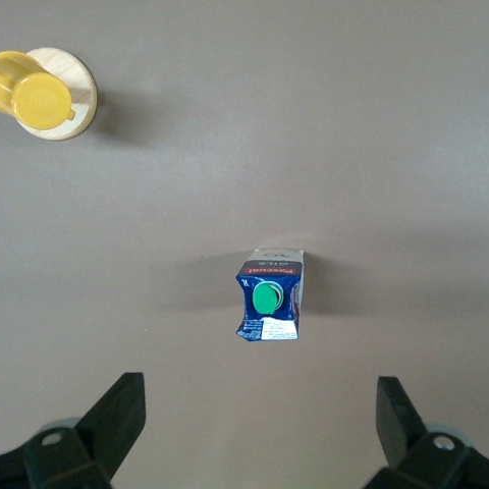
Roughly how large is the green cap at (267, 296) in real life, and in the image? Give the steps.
Physical size: about 3.5 cm
Endpoints: (267, 281), (267, 314)
Size in the image = 314 - 281 = 33 px
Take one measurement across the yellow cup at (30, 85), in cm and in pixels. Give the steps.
Physical size: about 7.1 cm
Endpoints: (14, 117), (41, 66)
Size in the image = sqrt((41 - 14)^2 + (117 - 66)^2) = 58 px
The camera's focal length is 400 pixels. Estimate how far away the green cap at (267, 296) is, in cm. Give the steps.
Depth = focal length * physical size / size in the image = 400 * 3.5 / 33 = 42.4 cm
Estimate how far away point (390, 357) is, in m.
0.638
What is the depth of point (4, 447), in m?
0.690
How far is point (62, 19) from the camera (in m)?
0.576
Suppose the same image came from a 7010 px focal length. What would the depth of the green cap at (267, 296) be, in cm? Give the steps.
Depth = focal length * physical size / size in the image = 7010 * 3.5 / 33 = 743.5 cm
